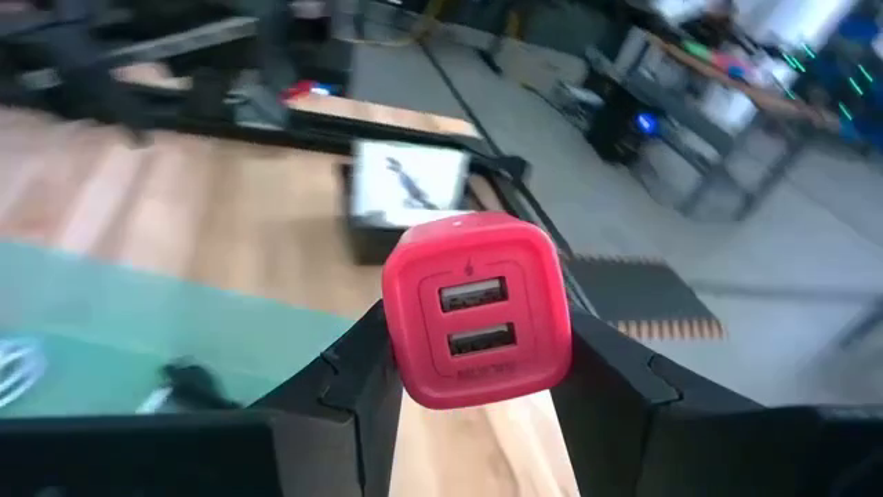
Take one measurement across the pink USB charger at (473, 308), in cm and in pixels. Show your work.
Real size ≈ 3.4 cm
Opposite edges: (387, 326), (563, 291)
Apparent size = √((563 - 387)² + (326 - 291)²) = 179 px
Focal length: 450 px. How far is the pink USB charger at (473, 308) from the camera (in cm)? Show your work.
Depth = focal length · real size / apparent size = 450 · 3.4 / 179 = 8.5 cm
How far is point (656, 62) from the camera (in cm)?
342.5
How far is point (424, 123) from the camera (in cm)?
72.7
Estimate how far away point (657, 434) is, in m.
0.062
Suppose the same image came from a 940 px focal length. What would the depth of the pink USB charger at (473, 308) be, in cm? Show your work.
Depth = focal length · real size / apparent size = 940 · 3.4 / 179 = 17.9 cm
